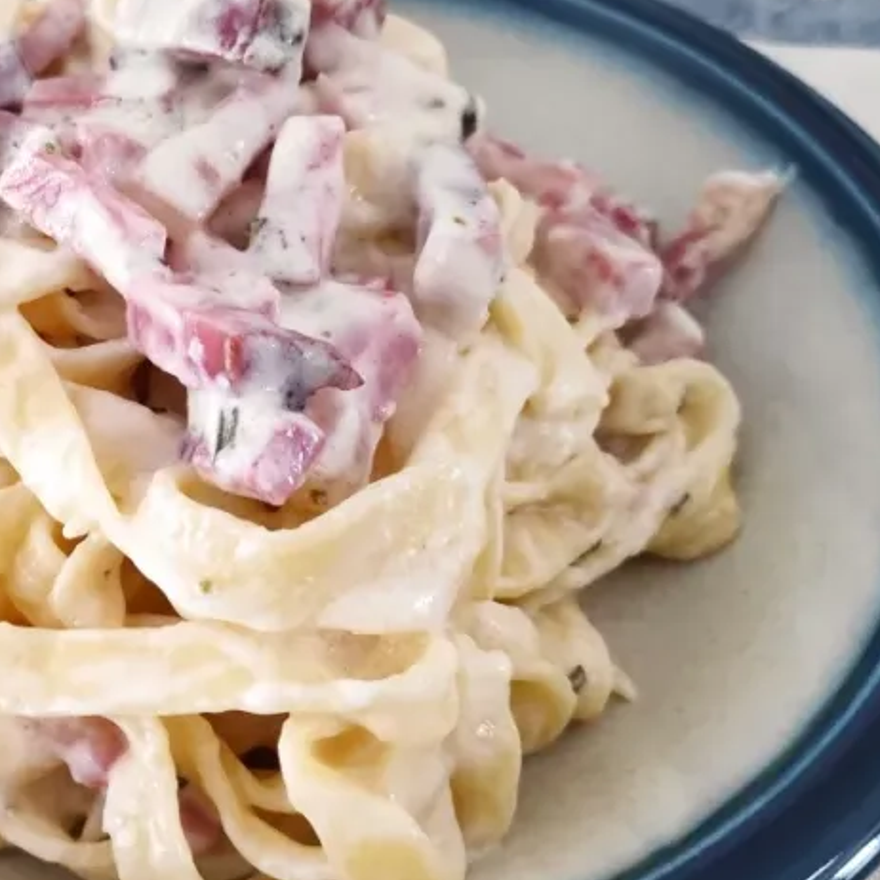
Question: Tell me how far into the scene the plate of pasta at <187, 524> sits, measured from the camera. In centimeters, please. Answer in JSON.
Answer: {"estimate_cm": 33.9}

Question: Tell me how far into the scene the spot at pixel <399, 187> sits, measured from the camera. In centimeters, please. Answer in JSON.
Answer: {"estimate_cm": 38.8}

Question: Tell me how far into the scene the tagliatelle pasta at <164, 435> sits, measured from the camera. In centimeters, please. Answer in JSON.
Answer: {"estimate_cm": 36.5}

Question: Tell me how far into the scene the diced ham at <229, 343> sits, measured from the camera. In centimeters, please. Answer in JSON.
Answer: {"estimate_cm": 33.5}

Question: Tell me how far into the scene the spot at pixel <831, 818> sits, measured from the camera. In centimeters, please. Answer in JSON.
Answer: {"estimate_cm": 30.3}

